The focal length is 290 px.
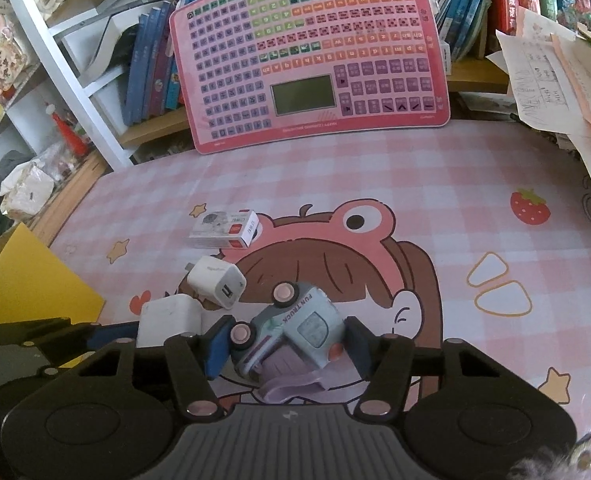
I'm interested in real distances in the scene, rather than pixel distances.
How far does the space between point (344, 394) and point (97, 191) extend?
52.8 centimetres

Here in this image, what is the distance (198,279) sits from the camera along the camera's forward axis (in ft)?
0.633

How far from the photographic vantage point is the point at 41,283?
0.584 feet

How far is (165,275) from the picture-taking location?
0.244 m

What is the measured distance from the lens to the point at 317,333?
0.400 feet

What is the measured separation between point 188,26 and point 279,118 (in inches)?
7.32

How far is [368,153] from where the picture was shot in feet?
0.903

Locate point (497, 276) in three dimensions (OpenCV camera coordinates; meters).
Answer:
(0.131, 0.022, 0.158)

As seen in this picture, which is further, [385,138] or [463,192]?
[385,138]

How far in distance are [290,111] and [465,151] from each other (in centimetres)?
19.4

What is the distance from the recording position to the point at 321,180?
10.52 inches

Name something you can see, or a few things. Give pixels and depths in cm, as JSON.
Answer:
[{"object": "pink keyboard toy", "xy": [309, 65], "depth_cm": 28.4}, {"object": "purple strap", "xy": [294, 386], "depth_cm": 11.5}, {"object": "pale blue toy truck", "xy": [298, 328], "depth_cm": 12.2}]

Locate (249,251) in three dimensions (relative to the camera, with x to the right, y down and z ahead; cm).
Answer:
(-3.7, 0.9, 23.3)

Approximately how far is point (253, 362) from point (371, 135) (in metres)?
0.263

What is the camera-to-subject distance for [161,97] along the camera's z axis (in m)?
0.436

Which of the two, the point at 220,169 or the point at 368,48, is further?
the point at 220,169

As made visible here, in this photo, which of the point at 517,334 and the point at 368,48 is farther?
the point at 368,48

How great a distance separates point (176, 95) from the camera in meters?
0.431
